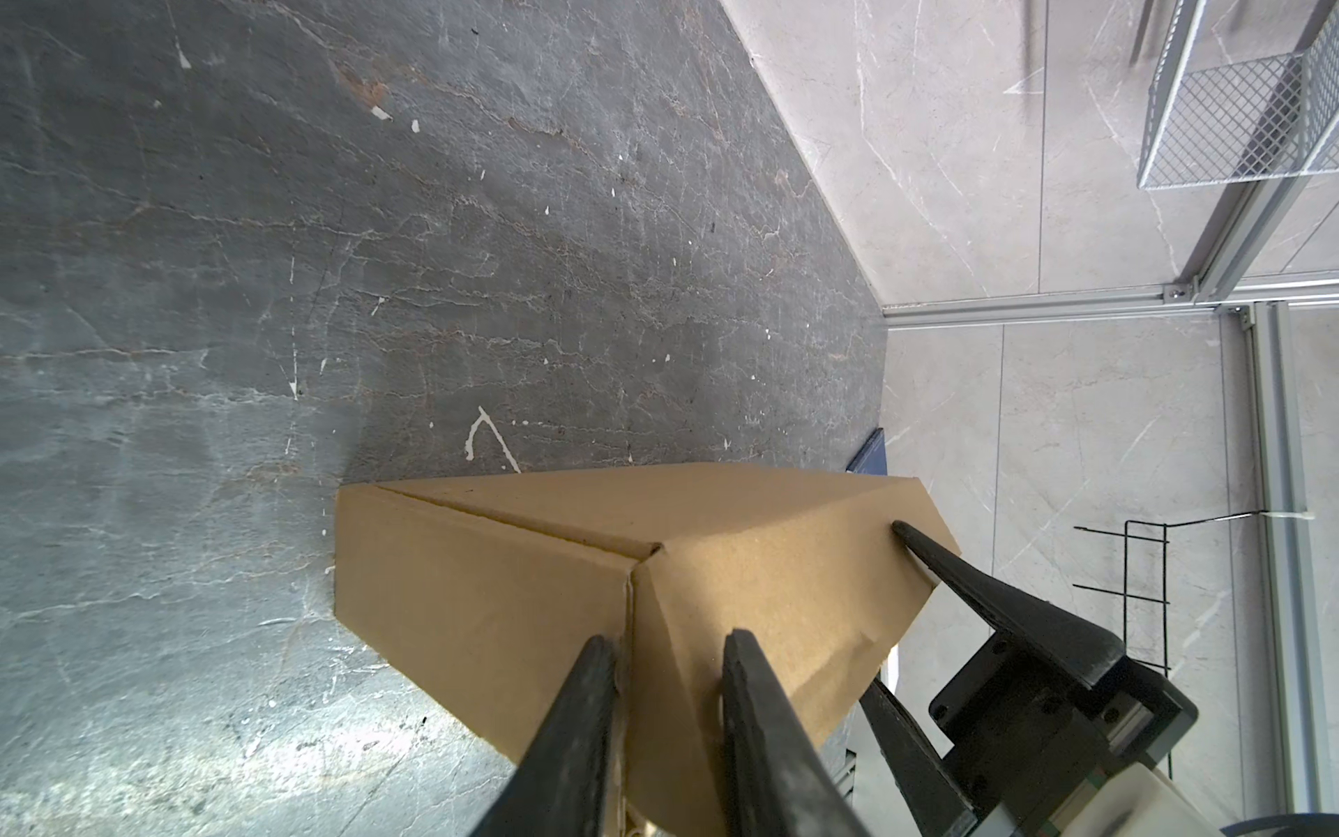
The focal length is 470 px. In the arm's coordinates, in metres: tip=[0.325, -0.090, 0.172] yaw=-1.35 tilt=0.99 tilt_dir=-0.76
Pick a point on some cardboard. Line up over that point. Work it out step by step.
Cardboard: at (485, 570)
Going straight down, the gripper lands at: (356, 534)
Offset right in the picture: about -0.008 m, ignoring height (the point only appears right of the landing spot because of the viewpoint)
Offset up in the picture: about 0.010 m, ignoring height (the point only appears below the landing spot because of the viewpoint)
Picture right, in the arm's axes = (cos(yaw), sin(yaw)) = (cos(-1.35), sin(-1.35)) = (0.219, -0.976)
Picture up, in the arm's axes = (-sin(yaw), cos(yaw)) = (0.976, 0.219)
Move = offset right * picture right + offset up * picture up = -0.008 * (0.219, -0.976) + 0.010 * (0.976, 0.219) = (0.008, 0.010) m
Goal = tip + move = (0.325, -0.090) + (0.008, 0.010) = (0.333, -0.080) m
Length of the move = sqrt(0.008^2 + 0.010^2) = 0.013 m
Lined up before the move (within 0.02 m)? 0.013 < 0.02, so yes
